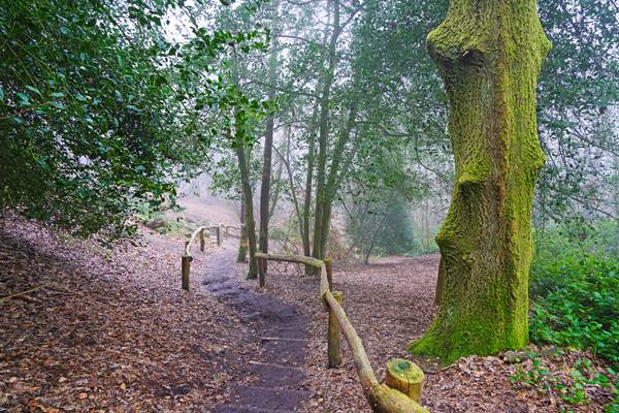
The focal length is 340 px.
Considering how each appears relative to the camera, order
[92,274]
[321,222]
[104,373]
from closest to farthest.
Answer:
[104,373] → [92,274] → [321,222]

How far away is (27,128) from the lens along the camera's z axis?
2934 mm

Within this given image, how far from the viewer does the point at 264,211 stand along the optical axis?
416 inches

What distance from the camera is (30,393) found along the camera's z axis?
2.99 m

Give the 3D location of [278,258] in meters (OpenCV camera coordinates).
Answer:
(-0.78, 1.29, 8.48)

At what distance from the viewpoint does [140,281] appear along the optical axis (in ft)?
25.0

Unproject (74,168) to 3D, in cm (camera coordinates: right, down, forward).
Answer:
(-276, -44, 404)

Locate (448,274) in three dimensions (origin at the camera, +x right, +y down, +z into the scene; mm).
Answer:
(1725, 840, 4277)

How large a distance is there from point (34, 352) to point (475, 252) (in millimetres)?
4892

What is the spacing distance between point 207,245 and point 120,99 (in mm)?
14903

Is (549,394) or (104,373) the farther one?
(104,373)

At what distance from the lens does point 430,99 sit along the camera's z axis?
23.7 feet

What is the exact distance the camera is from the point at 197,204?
33.7 meters

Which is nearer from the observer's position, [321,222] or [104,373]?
[104,373]

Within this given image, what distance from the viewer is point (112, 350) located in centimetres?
412

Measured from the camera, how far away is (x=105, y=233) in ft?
19.5

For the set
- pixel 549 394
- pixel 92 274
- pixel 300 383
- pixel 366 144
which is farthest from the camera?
pixel 366 144

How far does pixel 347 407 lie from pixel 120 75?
418cm

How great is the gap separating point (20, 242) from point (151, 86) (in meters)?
4.92

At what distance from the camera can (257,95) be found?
913cm

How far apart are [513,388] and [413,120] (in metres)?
5.57

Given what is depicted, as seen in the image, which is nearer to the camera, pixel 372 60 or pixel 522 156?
pixel 522 156

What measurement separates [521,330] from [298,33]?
9.58 m
